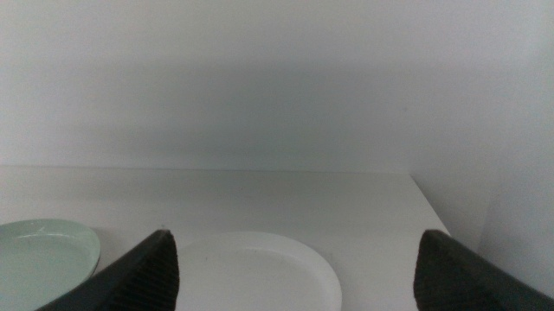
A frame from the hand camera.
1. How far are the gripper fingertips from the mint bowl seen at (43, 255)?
approx. 16.7 inches
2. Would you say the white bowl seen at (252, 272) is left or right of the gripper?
left
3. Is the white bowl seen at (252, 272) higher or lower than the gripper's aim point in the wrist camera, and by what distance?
down 7.5 inches
